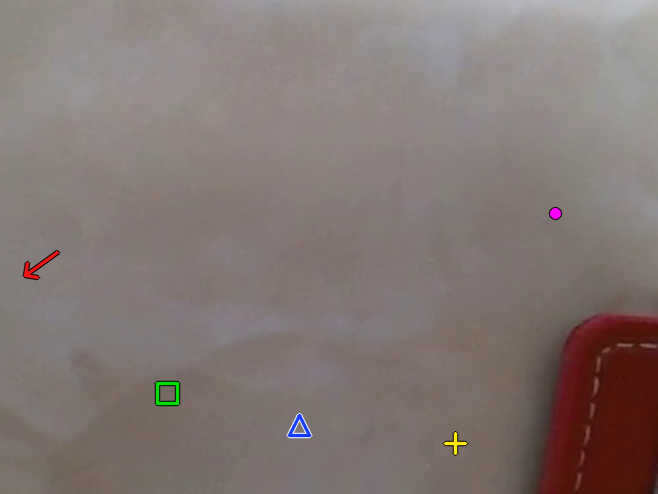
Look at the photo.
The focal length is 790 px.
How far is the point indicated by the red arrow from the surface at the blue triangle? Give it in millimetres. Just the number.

36

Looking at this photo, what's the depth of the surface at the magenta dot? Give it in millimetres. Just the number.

95

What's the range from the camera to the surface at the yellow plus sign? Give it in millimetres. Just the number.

96

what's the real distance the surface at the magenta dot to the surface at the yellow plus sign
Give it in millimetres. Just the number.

30

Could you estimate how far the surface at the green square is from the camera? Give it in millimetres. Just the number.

89

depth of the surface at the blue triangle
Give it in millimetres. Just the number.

92

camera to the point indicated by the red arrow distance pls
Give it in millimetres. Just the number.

84

